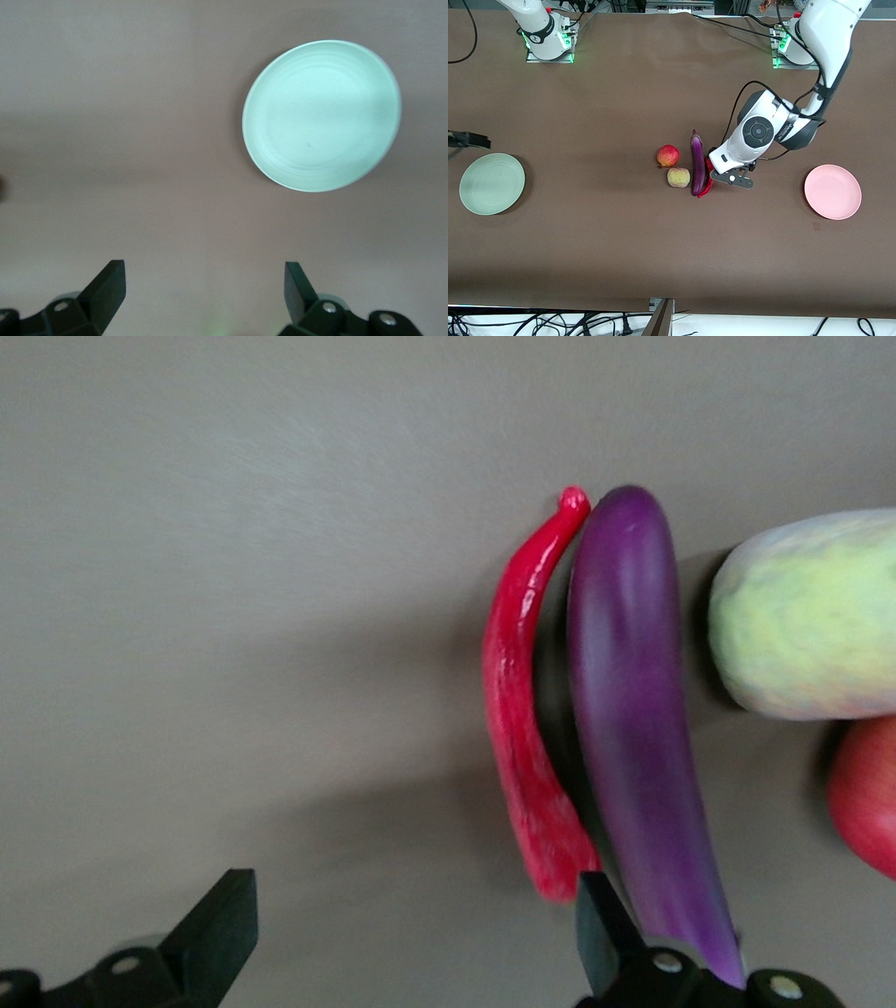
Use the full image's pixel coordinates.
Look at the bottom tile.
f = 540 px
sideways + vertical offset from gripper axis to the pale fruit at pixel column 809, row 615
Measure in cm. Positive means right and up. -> (+11.8, +8.1)
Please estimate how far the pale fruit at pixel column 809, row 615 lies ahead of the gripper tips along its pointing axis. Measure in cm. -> 0.5
